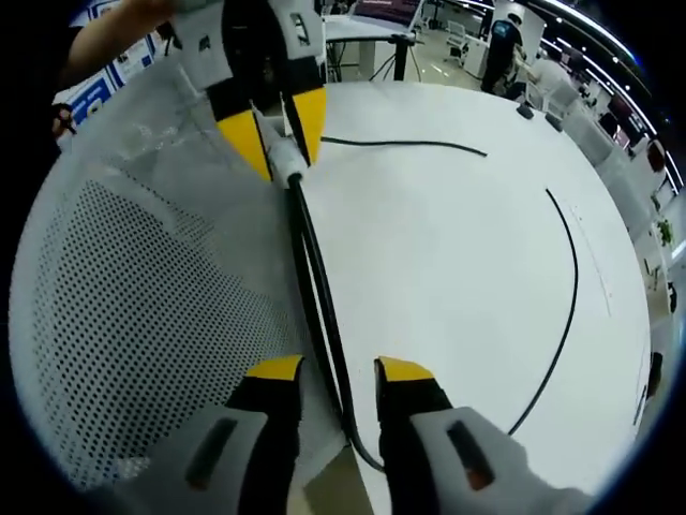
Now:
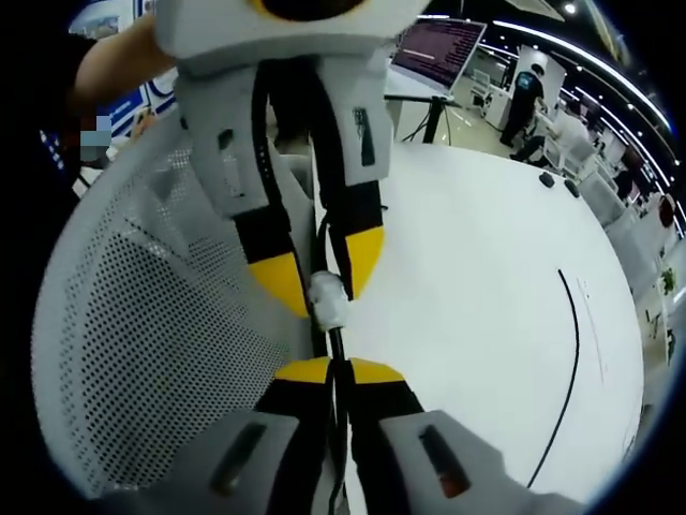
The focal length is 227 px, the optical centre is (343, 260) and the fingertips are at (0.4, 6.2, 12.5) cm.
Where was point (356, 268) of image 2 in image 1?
[305, 126]
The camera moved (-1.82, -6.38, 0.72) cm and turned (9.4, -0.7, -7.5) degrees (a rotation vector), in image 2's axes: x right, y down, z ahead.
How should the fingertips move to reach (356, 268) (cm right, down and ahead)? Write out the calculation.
Match in image 1: (305, 126)
Lens distortion: too large to triangulate
Estimated depth ≈ 11.0 cm
Right of the camera = (x − centre x) × depth / focal length = (356 − 343) × 11.0 / 227 = 0.6 cm
Down from the camera = (y − centre y) × depth / focal length = (268 − 260) × 11.0 / 227 = 0.4 cm
Offset = (right, down, depth) − fingertips = (0.6, 0.4, 11.0) − (0.4, 6.2, 12.5) = (0.2, -5.8, -1.5) cm
Would the fingertips close on that exact spot? no
